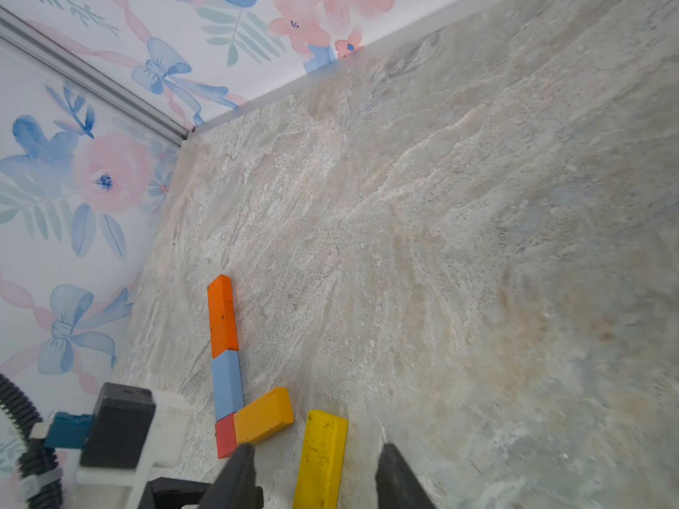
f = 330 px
find the forward offset of the orange block @ (x=219, y=289) from the fingertips along the gripper's pointing direction
Report lengths in inches.
Around 10.7 inches.
find the forward offset of the yellow block @ (x=325, y=434) from the fingertips along the gripper's pointing direction
Report lengths in inches.
Around 4.1 inches.
Is the orange block @ (x=219, y=289) located on the left relative to the gripper in this image?
Yes.
